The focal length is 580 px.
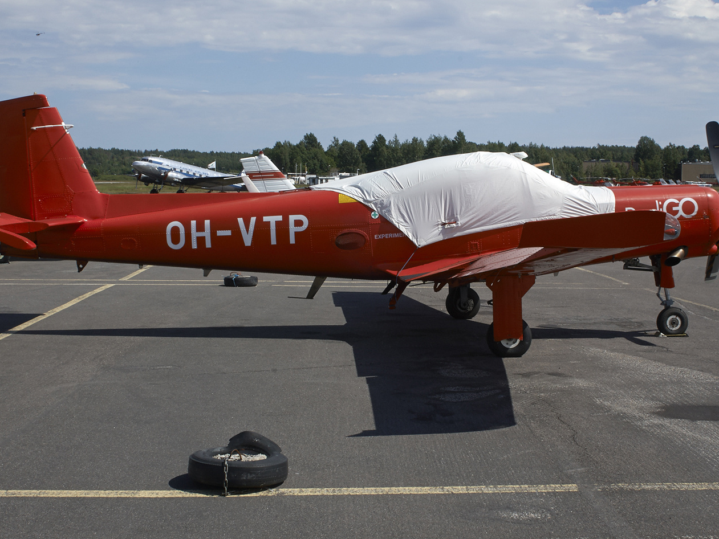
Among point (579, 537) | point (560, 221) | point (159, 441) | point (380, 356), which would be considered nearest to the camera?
point (579, 537)

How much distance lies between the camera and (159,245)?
9395 millimetres

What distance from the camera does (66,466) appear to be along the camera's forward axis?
502 centimetres

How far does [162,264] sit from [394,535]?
691cm

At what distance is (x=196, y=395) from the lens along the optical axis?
683 cm

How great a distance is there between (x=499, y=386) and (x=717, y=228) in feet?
16.2

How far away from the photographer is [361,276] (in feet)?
31.2

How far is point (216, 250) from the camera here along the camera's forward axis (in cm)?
933

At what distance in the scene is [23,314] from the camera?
1108 cm

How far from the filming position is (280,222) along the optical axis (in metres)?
9.28

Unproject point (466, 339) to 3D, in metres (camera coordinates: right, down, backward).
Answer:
(1.75, 1.14, -9.48)

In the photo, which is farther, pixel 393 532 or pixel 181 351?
pixel 181 351

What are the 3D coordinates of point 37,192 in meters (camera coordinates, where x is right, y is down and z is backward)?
(-5.35, -1.28, -9.66)

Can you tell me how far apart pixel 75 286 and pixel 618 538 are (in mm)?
13337

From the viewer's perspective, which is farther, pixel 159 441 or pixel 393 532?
pixel 159 441

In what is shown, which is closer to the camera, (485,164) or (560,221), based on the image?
(560,221)

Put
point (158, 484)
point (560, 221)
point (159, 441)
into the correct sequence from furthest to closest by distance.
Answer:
point (560, 221) > point (159, 441) > point (158, 484)

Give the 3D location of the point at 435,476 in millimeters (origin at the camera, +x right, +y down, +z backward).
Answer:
(636, 1736, -4852)

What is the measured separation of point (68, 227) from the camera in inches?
373

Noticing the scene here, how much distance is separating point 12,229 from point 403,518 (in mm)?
8095

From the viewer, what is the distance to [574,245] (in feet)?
22.0

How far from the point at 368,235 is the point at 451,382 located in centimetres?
291

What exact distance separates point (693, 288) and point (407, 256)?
8706mm
